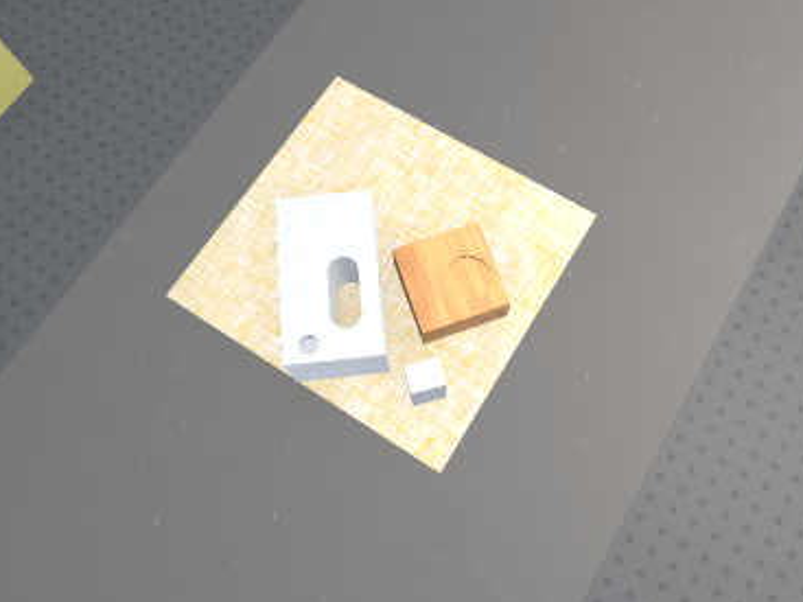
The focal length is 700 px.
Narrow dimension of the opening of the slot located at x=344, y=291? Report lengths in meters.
0.03
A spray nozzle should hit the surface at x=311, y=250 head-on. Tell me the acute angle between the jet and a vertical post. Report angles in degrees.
0
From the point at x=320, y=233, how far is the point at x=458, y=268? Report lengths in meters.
0.13
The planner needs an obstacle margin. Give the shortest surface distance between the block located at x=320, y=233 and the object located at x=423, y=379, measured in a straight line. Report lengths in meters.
0.02
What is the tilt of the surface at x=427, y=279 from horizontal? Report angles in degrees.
0
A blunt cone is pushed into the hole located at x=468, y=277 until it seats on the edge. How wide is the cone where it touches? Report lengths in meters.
0.04
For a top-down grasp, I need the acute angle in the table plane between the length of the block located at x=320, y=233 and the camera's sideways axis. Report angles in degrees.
85
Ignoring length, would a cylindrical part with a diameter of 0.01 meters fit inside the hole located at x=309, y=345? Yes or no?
Yes
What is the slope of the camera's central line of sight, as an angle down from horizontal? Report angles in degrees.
72
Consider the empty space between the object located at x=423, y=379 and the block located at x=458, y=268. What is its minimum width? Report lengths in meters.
0.03
